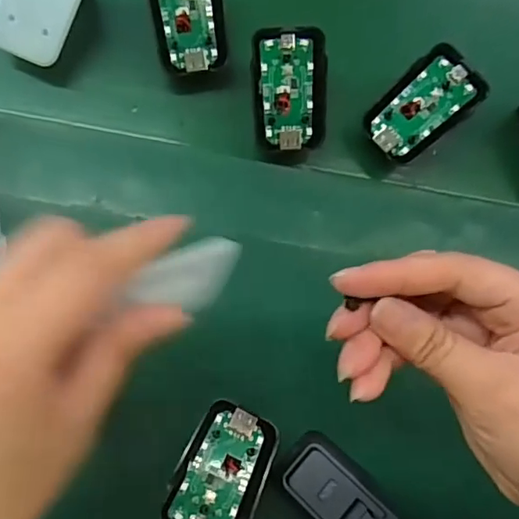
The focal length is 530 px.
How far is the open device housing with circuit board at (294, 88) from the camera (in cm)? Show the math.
Edge pixels: (289, 28), (289, 151)
Real size ≈ 7.3 cm
Size in the image = 151 − 28 = 123 px
Depth = focal length × real size ÷ size in the image = 530 × 7.3 ÷ 123 = 31.5 cm
